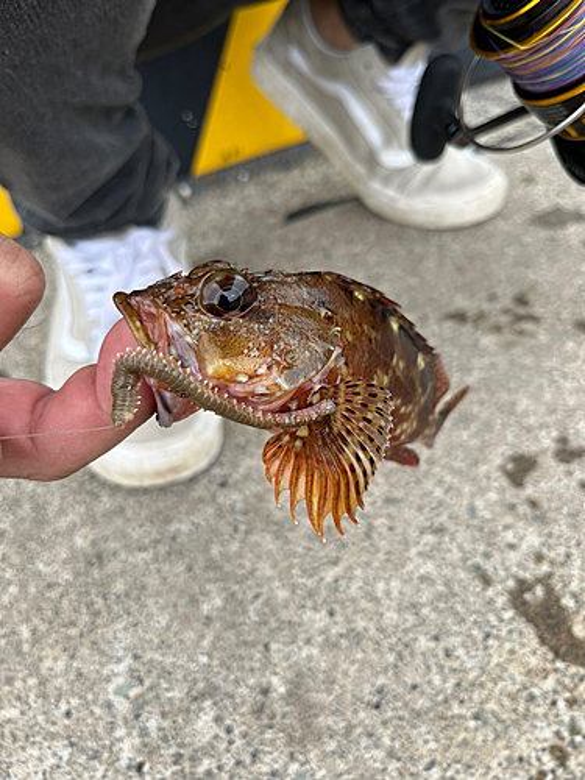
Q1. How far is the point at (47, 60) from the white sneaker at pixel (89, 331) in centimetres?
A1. 19.1

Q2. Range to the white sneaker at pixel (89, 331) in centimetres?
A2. 61.1

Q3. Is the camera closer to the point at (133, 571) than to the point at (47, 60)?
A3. no

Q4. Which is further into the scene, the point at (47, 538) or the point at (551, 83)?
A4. point at (47, 538)

